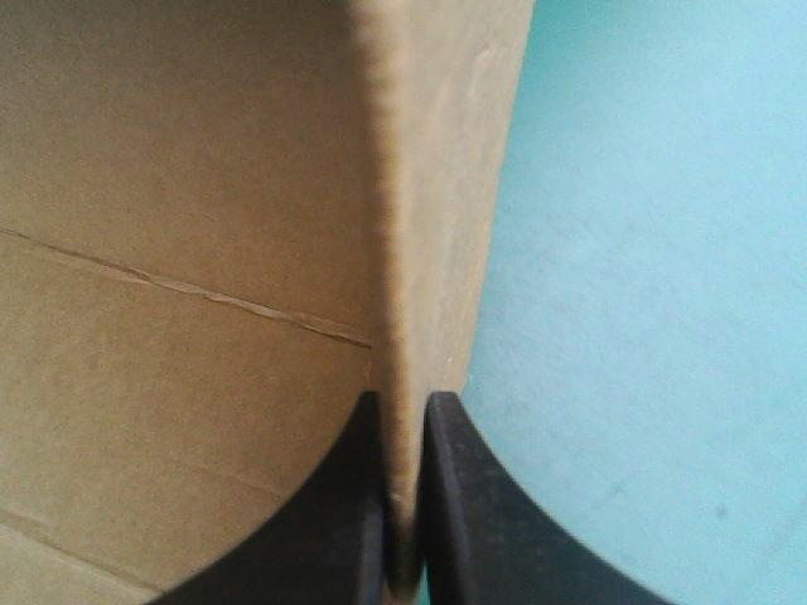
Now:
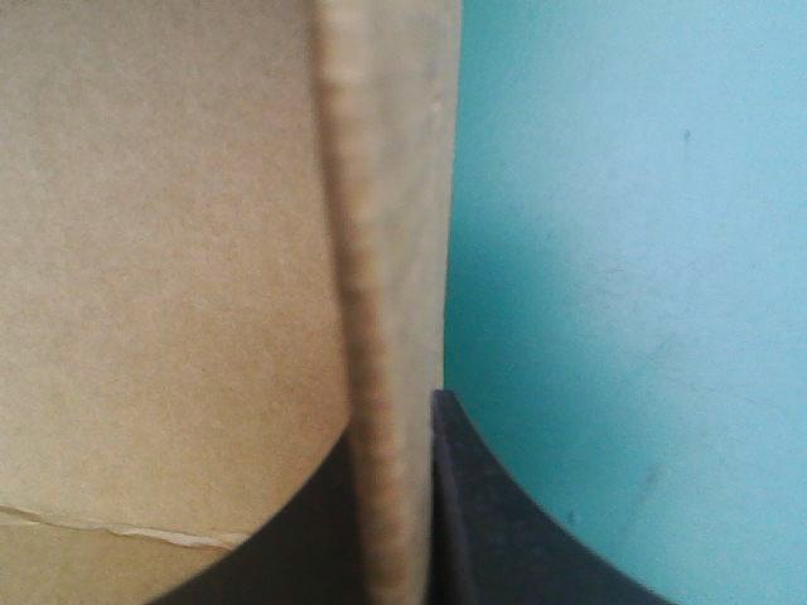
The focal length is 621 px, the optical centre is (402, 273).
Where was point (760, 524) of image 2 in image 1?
out of view
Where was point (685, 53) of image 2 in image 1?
out of view
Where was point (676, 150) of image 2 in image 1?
out of view
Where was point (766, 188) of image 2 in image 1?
out of view
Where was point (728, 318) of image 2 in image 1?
out of view
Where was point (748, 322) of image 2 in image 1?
out of view
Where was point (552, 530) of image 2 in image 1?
on the gripper
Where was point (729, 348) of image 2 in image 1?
out of view
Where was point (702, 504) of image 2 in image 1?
out of view
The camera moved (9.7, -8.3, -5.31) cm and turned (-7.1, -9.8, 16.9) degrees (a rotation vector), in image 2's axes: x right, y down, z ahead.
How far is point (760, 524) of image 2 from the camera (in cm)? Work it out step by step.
In image 1: out of view, so can't triangulate
Depth by eye ≈ 24.9 cm
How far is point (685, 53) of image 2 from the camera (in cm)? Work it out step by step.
In image 1: out of view, so can't triangulate
Depth by eye ≈ 27.2 cm
